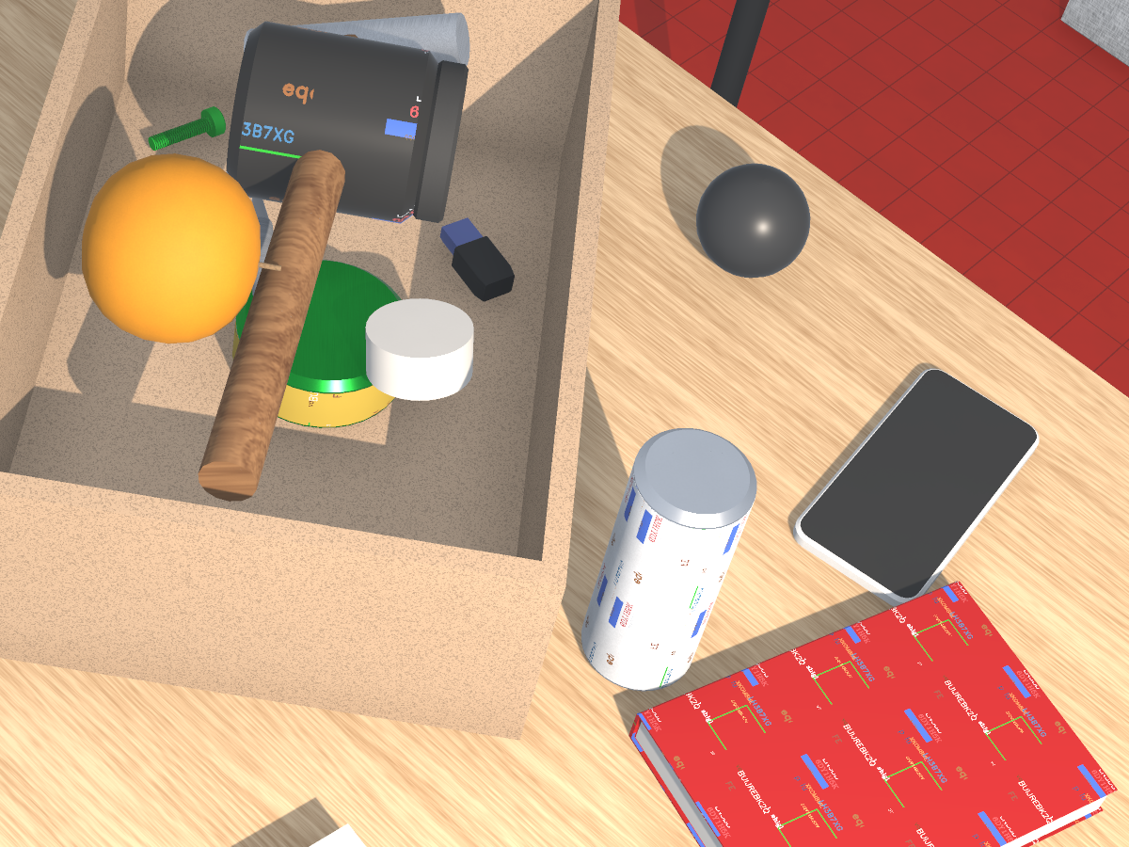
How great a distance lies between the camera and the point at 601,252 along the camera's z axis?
1.235 m

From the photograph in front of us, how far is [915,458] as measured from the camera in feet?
3.840

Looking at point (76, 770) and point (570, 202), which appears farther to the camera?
point (570, 202)

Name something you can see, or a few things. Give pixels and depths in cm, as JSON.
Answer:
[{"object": "ball", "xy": [753, 220], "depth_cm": 119.6}, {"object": "jar", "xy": [348, 118], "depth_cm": 109.0}]

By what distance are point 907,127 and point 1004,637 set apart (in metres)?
1.363

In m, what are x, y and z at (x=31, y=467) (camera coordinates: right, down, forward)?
(-0.247, 0.020, 1.081)

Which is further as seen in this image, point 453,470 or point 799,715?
point 453,470

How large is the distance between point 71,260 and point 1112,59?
1.643m

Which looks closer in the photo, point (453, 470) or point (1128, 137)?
point (453, 470)

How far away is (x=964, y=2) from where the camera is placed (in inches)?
100.69

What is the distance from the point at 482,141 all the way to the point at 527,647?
0.378 metres

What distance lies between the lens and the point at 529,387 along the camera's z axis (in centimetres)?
116.3

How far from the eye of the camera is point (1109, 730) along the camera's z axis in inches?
43.14

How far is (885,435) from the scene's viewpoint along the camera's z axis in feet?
3.861

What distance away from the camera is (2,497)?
0.928m

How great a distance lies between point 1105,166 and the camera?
242.7 cm

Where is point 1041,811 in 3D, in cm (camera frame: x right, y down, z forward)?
(21.2, 17.3, 103.7)

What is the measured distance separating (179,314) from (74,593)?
12.8cm
